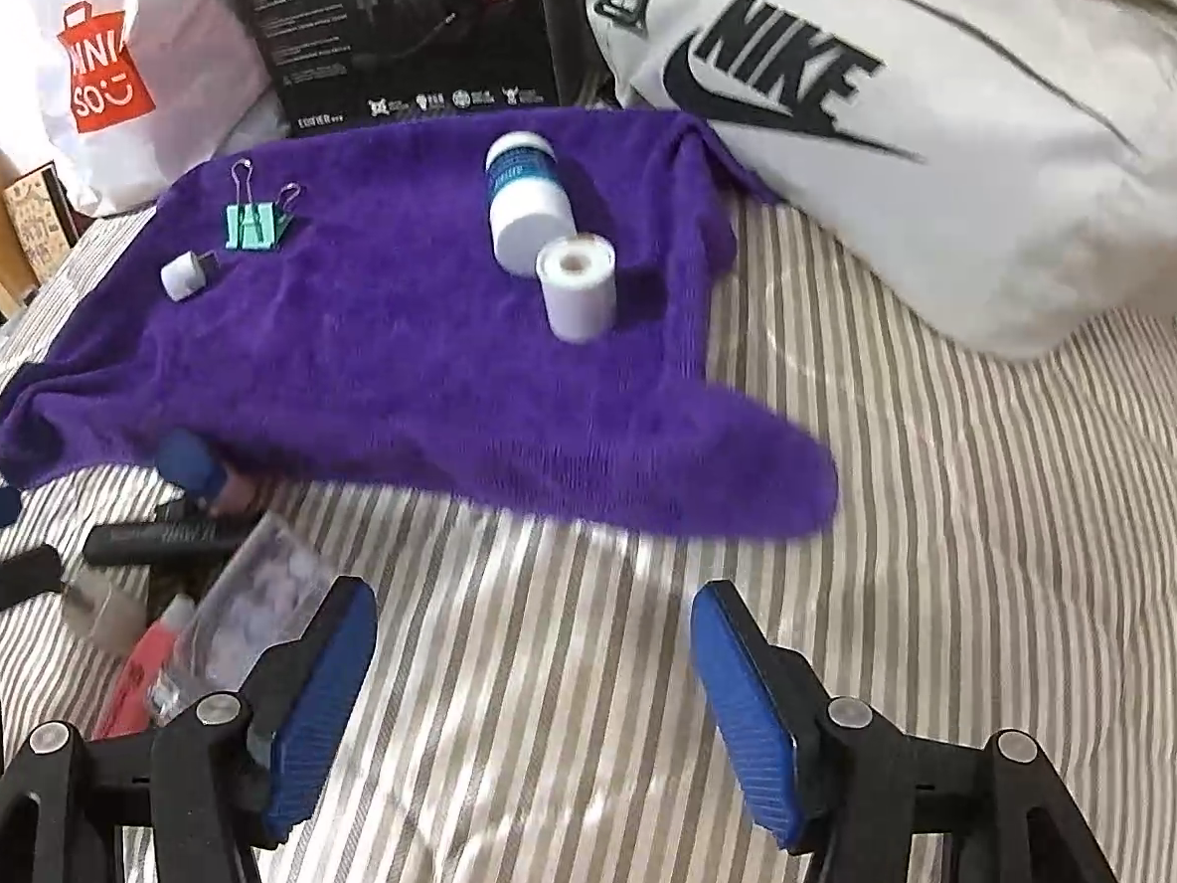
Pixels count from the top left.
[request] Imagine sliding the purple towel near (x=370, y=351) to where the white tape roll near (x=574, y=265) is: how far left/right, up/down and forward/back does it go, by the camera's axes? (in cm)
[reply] 8.6 centimetres to the right, 2.9 centimetres up and 2.6 centimetres back.
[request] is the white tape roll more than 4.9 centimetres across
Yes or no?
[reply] No.
